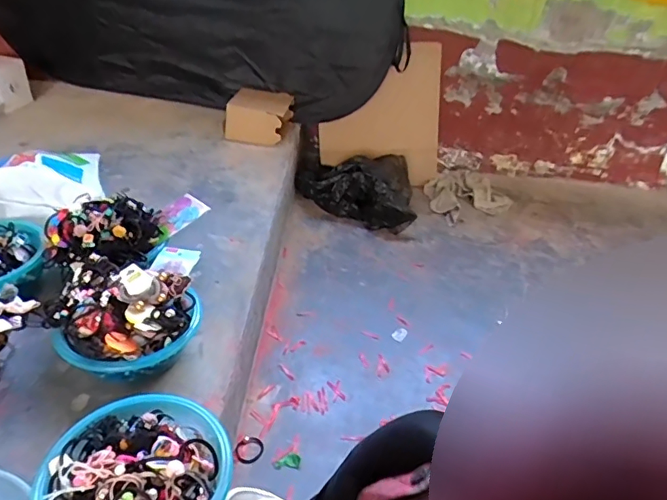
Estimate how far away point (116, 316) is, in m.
0.75
